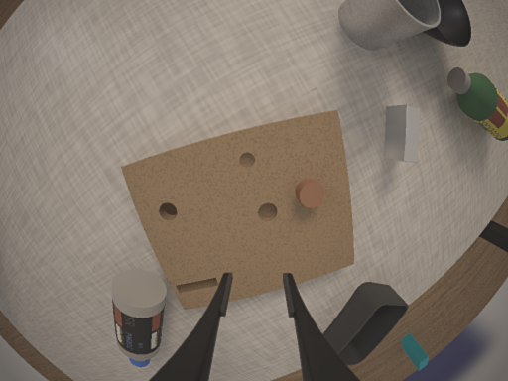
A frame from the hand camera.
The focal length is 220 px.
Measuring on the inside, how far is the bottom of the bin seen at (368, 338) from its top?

roughly 1.7 in

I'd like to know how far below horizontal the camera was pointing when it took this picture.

roughly 74 deg

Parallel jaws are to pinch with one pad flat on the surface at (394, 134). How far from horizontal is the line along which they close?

roughly 0 deg

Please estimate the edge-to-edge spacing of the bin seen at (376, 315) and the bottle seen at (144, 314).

roughly 8.6 in

